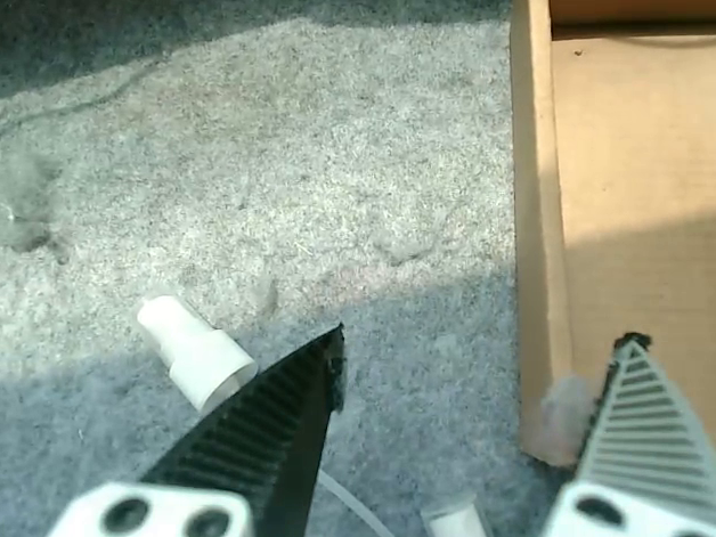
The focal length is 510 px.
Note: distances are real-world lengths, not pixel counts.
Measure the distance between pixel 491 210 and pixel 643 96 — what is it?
0.065 metres

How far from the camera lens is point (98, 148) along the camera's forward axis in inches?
7.88

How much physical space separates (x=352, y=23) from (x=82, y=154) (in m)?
0.116

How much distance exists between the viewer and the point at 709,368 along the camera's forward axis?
15.7 centimetres

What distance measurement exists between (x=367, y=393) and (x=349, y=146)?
8.8 cm

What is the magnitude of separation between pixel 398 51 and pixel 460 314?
102 mm

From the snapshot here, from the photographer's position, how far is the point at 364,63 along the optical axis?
196 mm

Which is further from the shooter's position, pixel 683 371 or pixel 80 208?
pixel 80 208

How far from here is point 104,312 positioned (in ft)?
0.605

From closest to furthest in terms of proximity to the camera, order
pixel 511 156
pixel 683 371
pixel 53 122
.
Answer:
pixel 683 371 → pixel 511 156 → pixel 53 122

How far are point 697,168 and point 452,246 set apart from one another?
84mm

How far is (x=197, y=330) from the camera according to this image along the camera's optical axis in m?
0.162

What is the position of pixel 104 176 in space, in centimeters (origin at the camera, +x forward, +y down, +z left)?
(19.7, -3.5, 9.7)

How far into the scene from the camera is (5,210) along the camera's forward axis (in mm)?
198

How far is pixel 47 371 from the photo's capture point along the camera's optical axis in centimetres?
18.2

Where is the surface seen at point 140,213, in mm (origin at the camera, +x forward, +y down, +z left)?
(192, -20, 81)

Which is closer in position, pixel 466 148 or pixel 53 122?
pixel 466 148

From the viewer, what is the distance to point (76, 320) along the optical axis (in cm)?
18.5

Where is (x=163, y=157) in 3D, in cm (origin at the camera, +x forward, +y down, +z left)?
(19.6, -4.2, 7.4)

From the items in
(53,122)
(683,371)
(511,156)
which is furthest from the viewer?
(53,122)

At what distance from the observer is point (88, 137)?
202 millimetres

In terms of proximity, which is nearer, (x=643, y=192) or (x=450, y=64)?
(x=643, y=192)

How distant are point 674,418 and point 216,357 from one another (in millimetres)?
118
